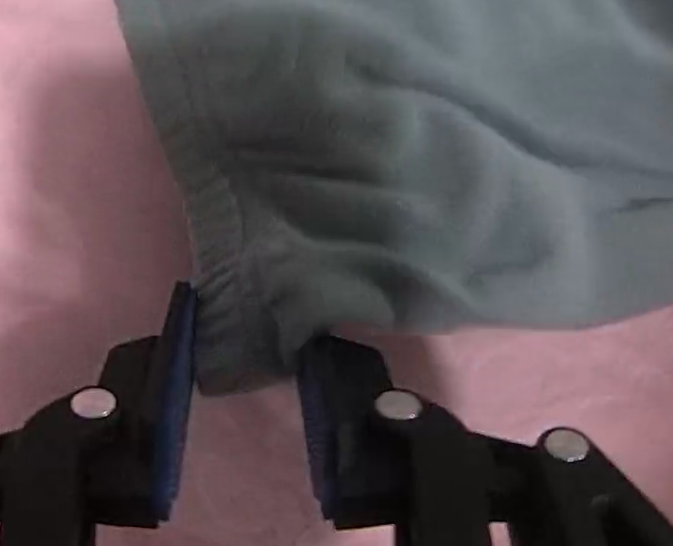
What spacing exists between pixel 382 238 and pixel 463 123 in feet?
0.14

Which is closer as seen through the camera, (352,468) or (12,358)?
(352,468)

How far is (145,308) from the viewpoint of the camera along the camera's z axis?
14.6cm

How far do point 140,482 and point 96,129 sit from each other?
0.12m

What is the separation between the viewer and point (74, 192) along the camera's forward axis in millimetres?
149

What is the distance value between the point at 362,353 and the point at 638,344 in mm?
105

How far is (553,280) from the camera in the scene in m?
0.15

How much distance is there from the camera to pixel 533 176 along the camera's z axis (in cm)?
15.2

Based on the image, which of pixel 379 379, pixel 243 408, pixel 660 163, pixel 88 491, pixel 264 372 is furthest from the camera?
pixel 660 163

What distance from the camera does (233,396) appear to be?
0.474 feet

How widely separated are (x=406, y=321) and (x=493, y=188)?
4.2cm

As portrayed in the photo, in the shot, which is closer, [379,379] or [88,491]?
[88,491]

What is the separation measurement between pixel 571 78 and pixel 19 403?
195 millimetres

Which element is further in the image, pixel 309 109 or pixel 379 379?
pixel 309 109

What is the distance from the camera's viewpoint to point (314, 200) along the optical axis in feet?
0.41

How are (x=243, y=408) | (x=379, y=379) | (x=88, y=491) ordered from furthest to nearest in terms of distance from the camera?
1. (x=243, y=408)
2. (x=379, y=379)
3. (x=88, y=491)

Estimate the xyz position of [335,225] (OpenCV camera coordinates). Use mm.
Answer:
(0, -11, 125)

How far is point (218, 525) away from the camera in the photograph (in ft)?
0.45

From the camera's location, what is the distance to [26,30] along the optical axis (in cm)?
15.6

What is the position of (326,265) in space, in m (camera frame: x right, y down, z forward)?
(-0.002, -0.002, 0.121)

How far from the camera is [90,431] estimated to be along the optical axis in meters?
0.07

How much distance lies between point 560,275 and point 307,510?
3.68 inches

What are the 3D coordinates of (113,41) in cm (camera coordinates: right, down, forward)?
(-7.1, -7.3, 15.8)
